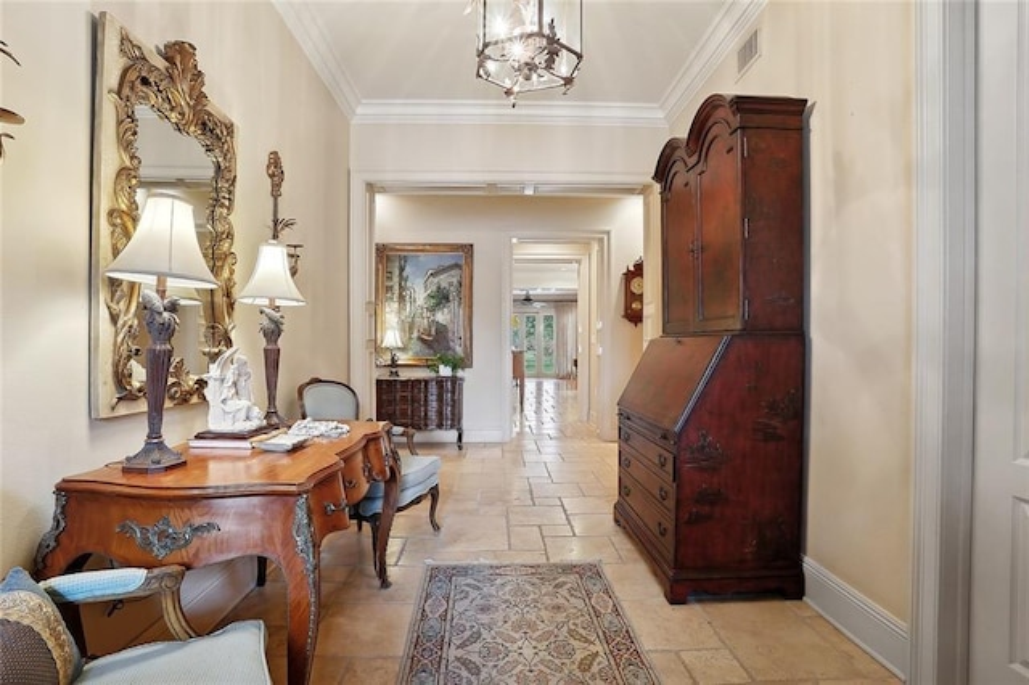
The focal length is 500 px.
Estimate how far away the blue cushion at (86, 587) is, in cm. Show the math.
Opposite edges: (41, 588), (147, 575)
Real size ≈ 23.2 cm
Size in pixels = sqrt((147 - 41)^2 + (588 - 575)^2) = 107 px
Depth = focal length * real size / size in pixels = 500 * 23.2 / 107 = 108.4 cm
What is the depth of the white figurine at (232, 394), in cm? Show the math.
Opposite edges: (235, 346), (235, 433)
Real size ≈ 31.8 cm
Size in pixels = 433 - 346 = 87 px
Depth = focal length * real size / size in pixels = 500 * 31.8 / 87 = 182.8 cm
